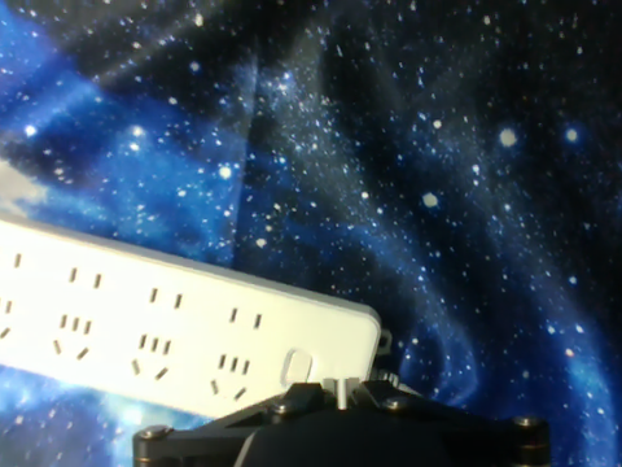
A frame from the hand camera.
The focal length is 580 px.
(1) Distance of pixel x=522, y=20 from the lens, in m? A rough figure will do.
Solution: Around 0.30 meters
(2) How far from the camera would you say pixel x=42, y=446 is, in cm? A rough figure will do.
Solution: Around 35 centimeters
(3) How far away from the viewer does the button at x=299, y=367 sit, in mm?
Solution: Around 304 millimeters
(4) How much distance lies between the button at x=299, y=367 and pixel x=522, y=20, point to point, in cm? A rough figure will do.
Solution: Around 22 centimeters
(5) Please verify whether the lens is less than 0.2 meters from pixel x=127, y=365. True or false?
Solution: False
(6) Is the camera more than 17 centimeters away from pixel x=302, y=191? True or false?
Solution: True
